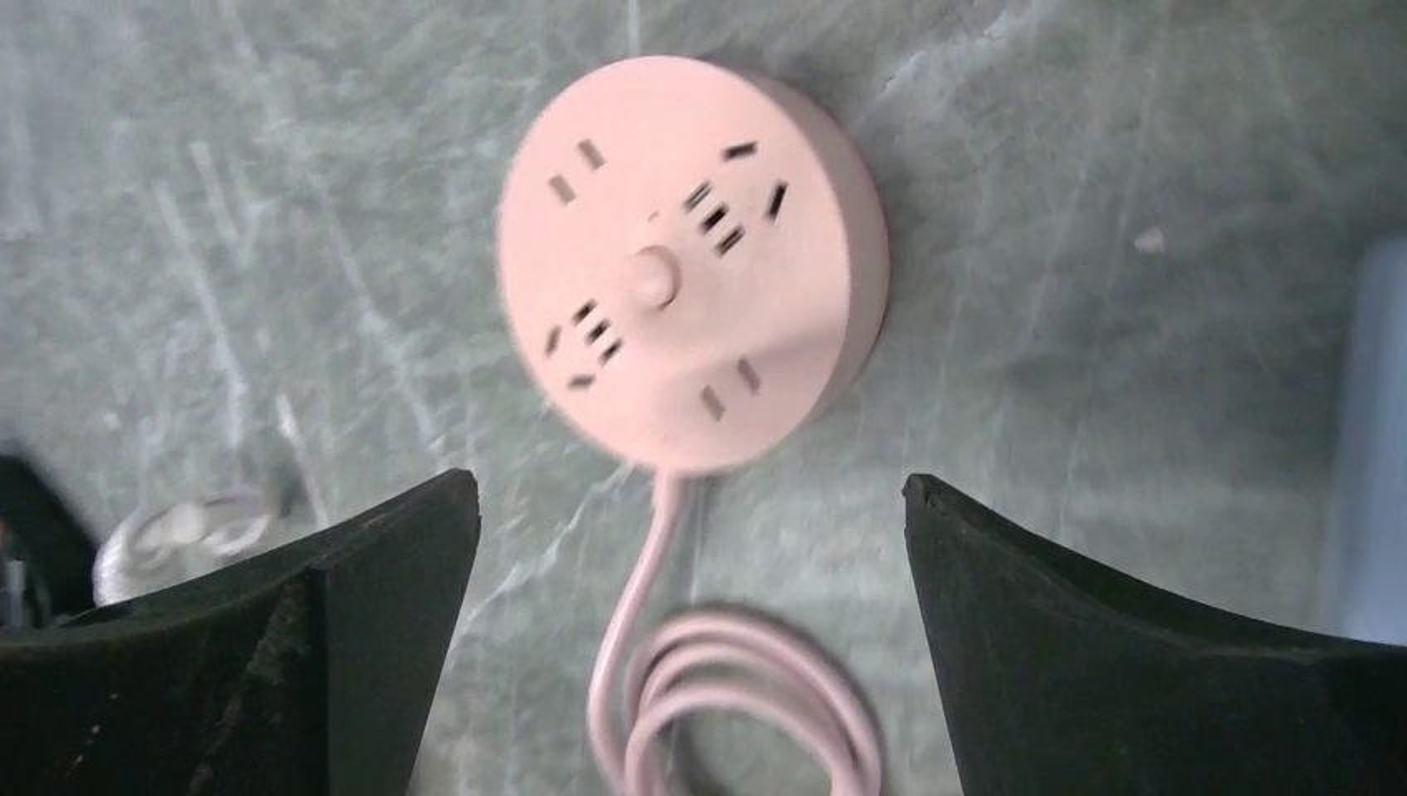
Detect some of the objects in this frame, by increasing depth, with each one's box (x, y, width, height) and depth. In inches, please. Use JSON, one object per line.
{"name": "pink round power strip", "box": [499, 56, 390, 418], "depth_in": 6.6}
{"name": "clear plastic object", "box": [93, 488, 187, 117], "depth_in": 12.0}
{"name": "black plastic object", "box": [0, 453, 96, 172], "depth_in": 17.9}

